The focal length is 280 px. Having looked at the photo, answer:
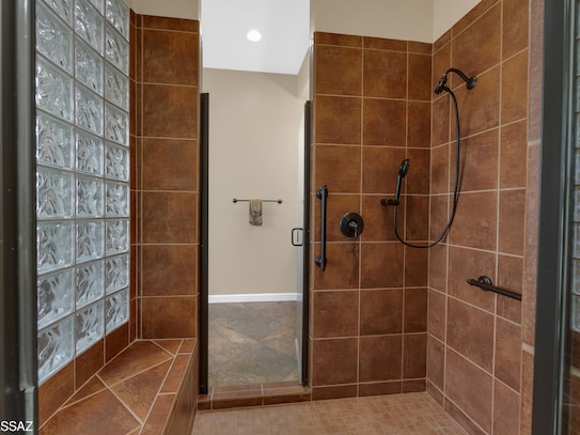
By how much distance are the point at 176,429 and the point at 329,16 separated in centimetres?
204

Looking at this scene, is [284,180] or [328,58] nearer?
[328,58]

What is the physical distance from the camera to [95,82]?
3.64 ft

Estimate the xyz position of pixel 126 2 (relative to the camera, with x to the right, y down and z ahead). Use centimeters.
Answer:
(-78, -102, 131)

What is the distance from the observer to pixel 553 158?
0.39m

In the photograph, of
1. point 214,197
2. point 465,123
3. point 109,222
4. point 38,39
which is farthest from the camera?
point 214,197

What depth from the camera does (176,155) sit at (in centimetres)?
141

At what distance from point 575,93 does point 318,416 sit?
1.60 metres

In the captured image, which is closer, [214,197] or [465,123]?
[465,123]

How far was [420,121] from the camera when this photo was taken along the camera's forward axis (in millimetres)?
1625

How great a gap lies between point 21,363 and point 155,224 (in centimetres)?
123

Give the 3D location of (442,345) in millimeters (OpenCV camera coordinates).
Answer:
(829, 699, 1541)

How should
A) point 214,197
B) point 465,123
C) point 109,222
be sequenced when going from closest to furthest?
1. point 109,222
2. point 465,123
3. point 214,197

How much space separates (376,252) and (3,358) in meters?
1.54

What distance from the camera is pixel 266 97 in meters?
3.15

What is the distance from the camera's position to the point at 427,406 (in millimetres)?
1534

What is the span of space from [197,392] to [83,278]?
850 mm

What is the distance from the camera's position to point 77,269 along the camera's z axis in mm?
1012

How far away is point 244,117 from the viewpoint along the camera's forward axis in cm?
312

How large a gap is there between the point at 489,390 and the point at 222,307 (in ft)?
7.73

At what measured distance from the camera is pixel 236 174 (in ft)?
10.3

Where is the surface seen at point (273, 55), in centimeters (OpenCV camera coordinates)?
(-17, -162, 279)

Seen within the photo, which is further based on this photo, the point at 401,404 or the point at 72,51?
the point at 401,404
